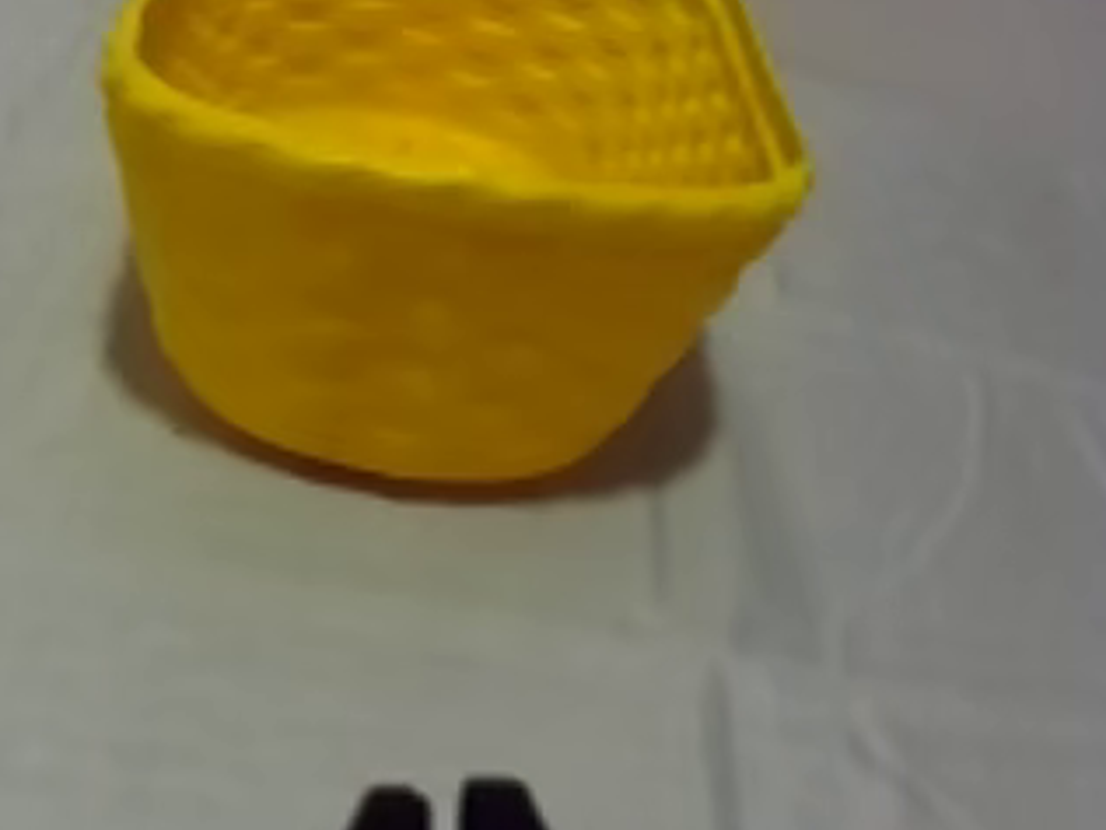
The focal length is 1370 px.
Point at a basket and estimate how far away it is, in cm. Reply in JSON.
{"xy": [456, 180], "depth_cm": 28.2}
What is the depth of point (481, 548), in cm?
36.0
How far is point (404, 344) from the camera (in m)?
0.322
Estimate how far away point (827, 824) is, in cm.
32.5
